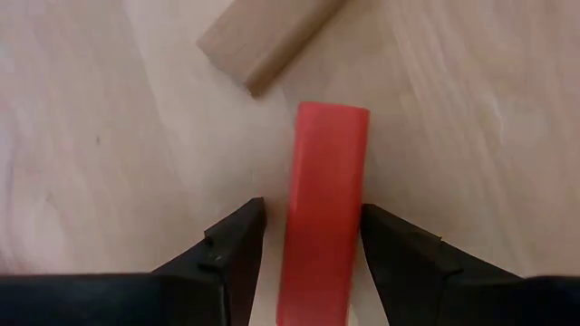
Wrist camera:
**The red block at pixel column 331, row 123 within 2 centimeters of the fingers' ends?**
No

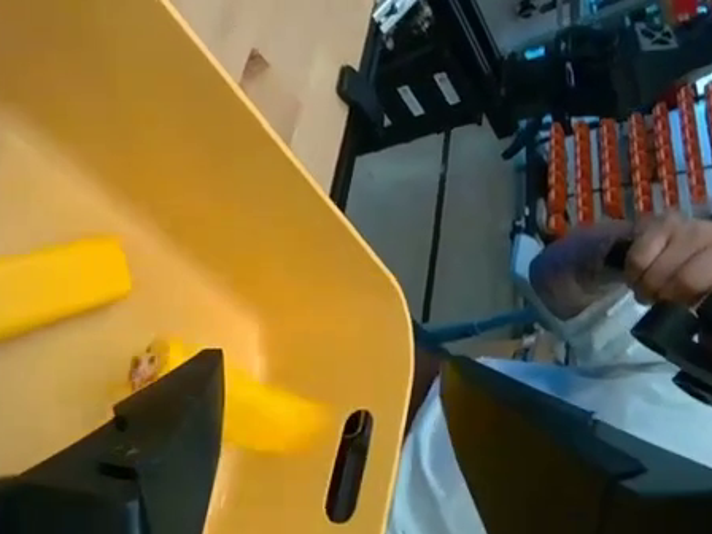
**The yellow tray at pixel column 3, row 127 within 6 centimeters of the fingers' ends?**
No

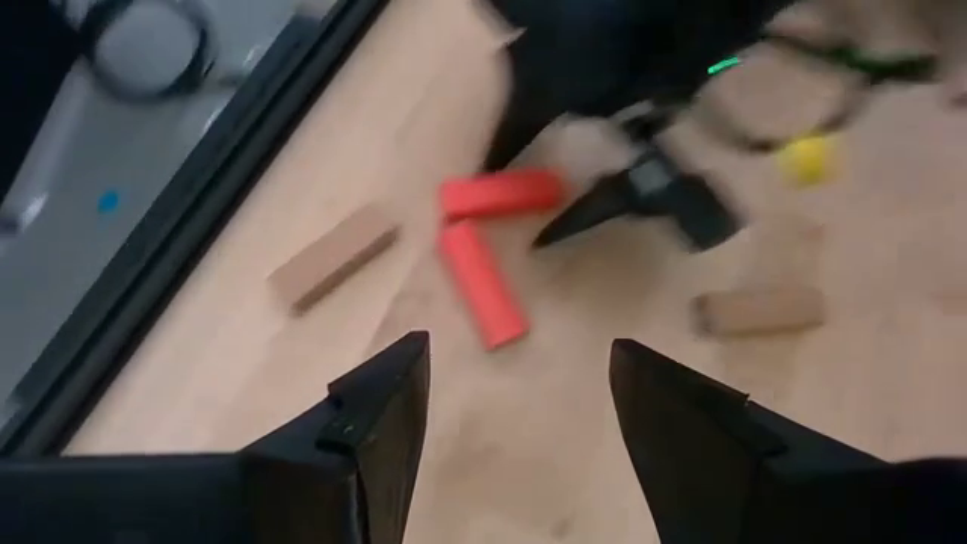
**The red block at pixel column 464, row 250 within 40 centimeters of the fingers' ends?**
Yes

